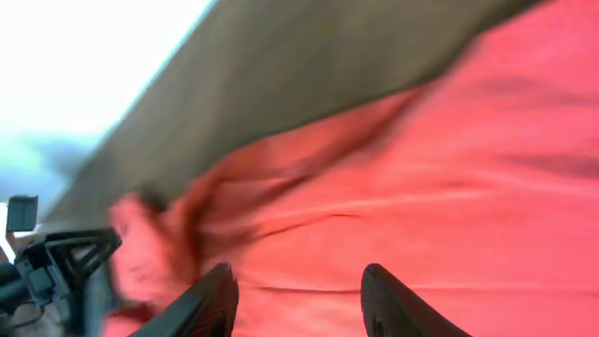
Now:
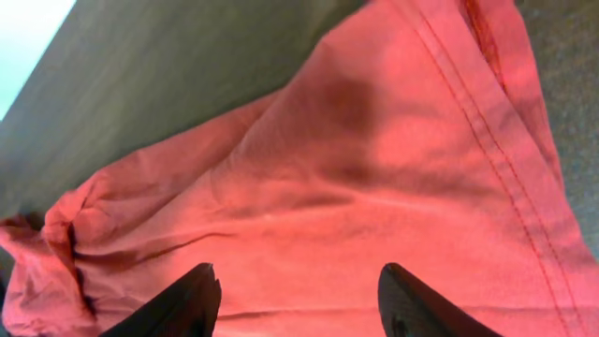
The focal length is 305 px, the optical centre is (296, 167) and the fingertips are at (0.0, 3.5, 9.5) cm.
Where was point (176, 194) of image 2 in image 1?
[303, 177]
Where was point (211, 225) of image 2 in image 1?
[337, 206]
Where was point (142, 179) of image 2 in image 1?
[269, 164]
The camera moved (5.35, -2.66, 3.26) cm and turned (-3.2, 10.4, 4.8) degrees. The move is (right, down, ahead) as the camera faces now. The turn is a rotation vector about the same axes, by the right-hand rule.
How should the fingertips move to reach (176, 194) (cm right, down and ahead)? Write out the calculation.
Match in image 1: (303, 177)
Lens distortion: small
With the camera's turn undone = (303, 177) rotated by (3.2, -10.4, -4.8) degrees = (247, 162)
Disparity in x = 247 - 176 = 71 px
Pixels from centre = 247 - 296 = -49 px
Depth = (focal length * move right - pixels from centre * move ahead) / disparity = (305 * 5.35 - (-49) * 3.26) / 71 = (1631.75 - (-159.74)) / 71 = 1791.49 / 71 = 25.2 cm
Right of the camera = (x - centre x) * depth / focal length = (176 - 296) * 25.2 / 305 = -9.9 cm
Down from the camera = (y - centre y) * depth / focal length = (194 - 167) * 25.2 / 305 = 2.2 cm
Offset = (right, down, depth) - fingertips = (-9.9, 2.2, 25.2) - (0.0, 3.5, 9.5) = (-9.9, -1.3, 15.7) cm
If I closed now, would that point be between the fingertips? no
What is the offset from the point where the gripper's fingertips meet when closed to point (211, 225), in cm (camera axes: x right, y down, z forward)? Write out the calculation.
Match in image 1: (337, 206)
Lens distortion: small
With the camera's turn undone = (337, 206) rotated by (3.2, -10.4, -4.8) degrees = (284, 187)
Disparity in x = 284 - 211 = 73 px
Pixels from centre = 284 - 296 = -12 px
Depth = (focal length * move right - pixels from centre * move ahead) / disparity = (305 * 5.35 - (-12) * 3.26) / 73 = (1631.75 - (-39.12)) / 73 = 1670.87 / 73 = 22.9 cm
Right of the camera = (x - centre x) * depth / focal length = (211 - 296) * 22.9 / 305 = -6.4 cm
Down from the camera = (y - centre y) * depth / focal length = (225 - 167) * 22.9 / 305 = 4.4 cm
Offset = (right, down, depth) - fingertips = (-6.4, 4.4, 22.9) - (0.0, 3.5, 9.5) = (-6.4, 0.9, 13.4) cm
If I closed now, would that point be between the fingertips? no
